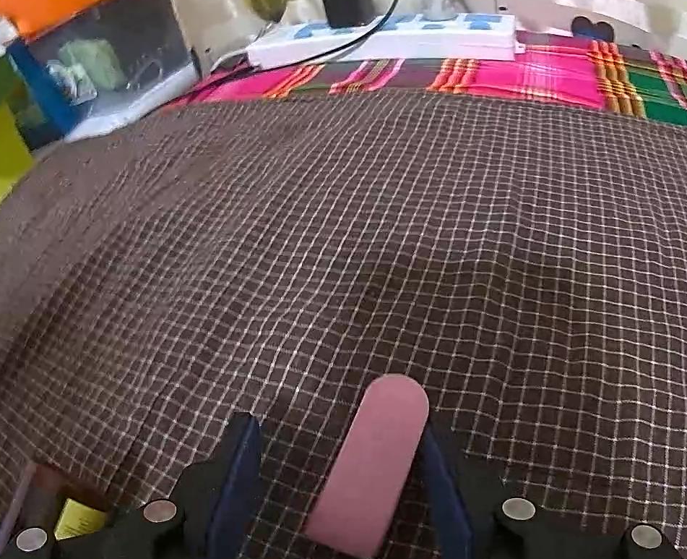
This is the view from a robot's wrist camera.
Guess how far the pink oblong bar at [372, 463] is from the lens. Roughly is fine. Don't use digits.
ten centimetres
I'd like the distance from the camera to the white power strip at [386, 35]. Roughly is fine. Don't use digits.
thirty-one centimetres
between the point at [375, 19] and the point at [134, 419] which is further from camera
the point at [375, 19]
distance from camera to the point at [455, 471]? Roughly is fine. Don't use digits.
eight centimetres
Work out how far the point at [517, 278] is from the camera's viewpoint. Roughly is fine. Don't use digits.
fourteen centimetres
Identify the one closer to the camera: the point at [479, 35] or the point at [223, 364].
the point at [223, 364]
